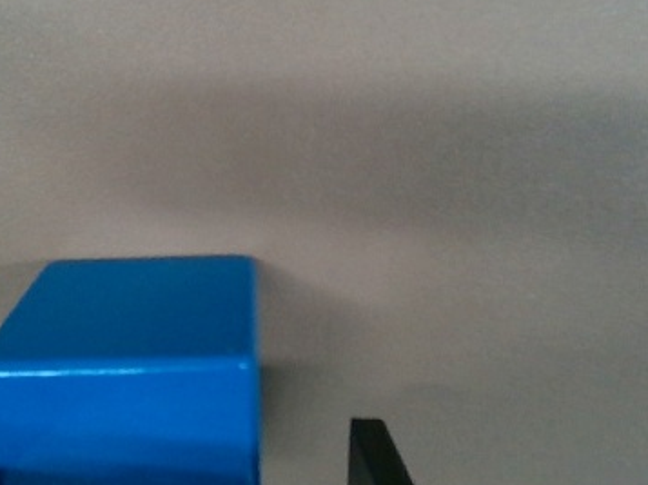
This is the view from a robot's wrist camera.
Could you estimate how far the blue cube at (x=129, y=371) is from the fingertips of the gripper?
Around 5.1 centimeters to the blue cube at (x=129, y=371).
